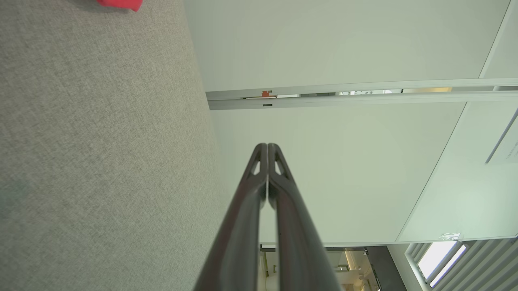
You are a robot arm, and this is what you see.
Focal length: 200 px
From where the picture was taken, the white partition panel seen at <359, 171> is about 87.5 centimetres away.
